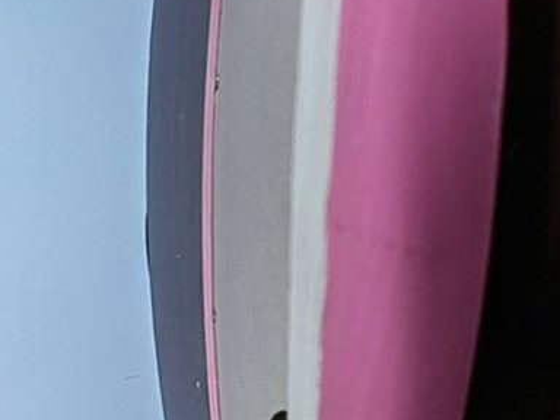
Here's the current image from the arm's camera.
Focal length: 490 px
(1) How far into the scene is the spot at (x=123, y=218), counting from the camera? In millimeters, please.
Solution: 638 mm.
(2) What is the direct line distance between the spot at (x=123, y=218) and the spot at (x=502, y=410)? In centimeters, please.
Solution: 56.0 cm.
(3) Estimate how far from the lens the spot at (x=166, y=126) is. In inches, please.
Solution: 20.6 in.
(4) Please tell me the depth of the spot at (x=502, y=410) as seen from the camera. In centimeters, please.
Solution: 16.8 cm.
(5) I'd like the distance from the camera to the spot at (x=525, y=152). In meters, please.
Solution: 0.154 m.
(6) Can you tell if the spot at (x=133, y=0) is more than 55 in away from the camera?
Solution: Nope.
